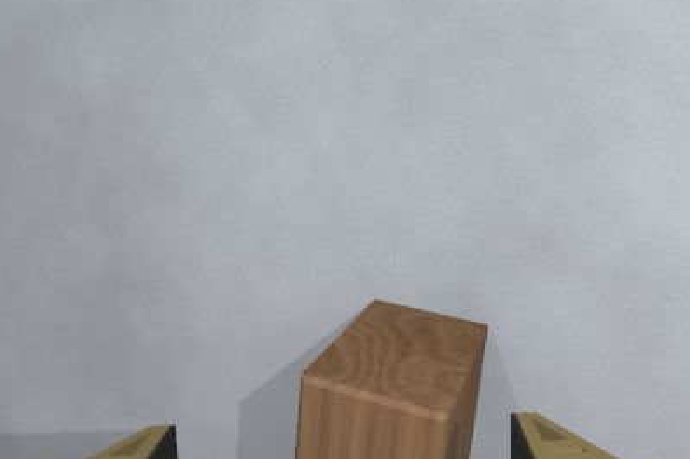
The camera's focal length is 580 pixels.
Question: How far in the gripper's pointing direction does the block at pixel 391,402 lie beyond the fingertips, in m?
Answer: 0.016

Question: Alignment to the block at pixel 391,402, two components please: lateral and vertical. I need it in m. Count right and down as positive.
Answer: [+0.009, -0.001]

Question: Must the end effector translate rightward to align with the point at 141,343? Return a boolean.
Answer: false

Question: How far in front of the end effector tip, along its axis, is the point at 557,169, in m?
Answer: 0.051

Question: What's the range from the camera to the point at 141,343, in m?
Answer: 0.209

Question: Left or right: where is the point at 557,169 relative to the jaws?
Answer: right

